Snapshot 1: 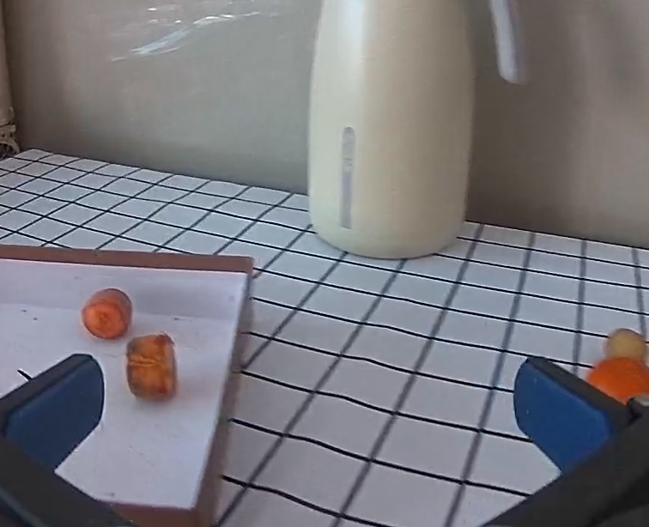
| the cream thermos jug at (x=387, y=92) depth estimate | 44.7 centimetres. |
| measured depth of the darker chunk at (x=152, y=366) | 33.3 centimetres. |
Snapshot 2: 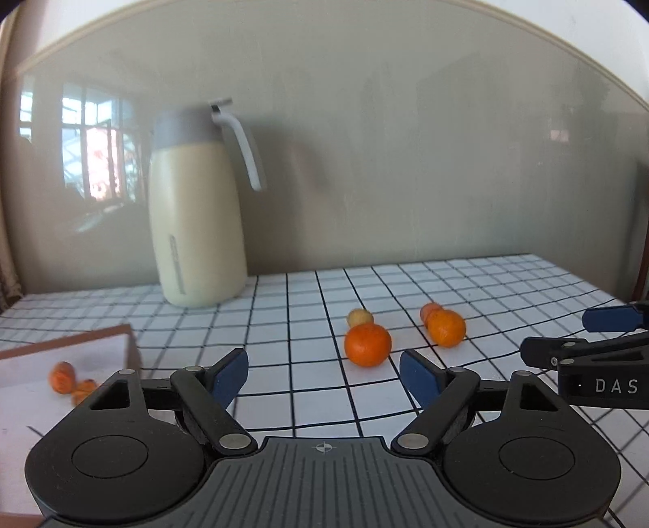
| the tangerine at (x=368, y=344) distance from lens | 25.3 centimetres. |
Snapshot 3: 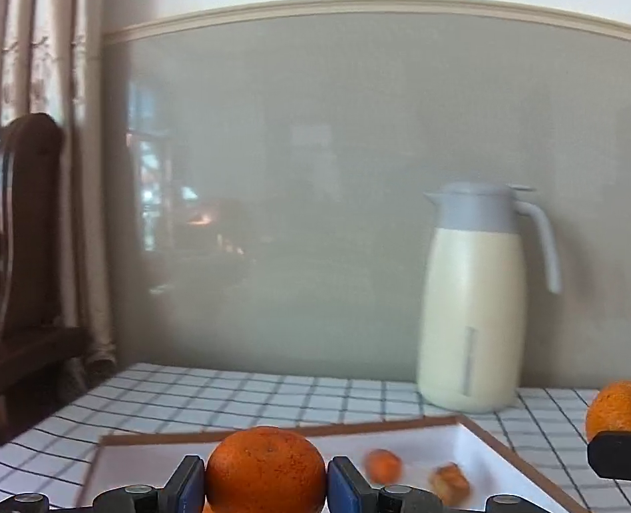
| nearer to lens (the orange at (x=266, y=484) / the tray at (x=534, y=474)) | The orange. |
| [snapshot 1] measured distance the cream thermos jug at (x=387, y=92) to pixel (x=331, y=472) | 27.1 centimetres. |
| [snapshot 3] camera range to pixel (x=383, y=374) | 71.1 centimetres. |
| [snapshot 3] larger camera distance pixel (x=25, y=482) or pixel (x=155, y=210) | Pixel (x=155, y=210). |
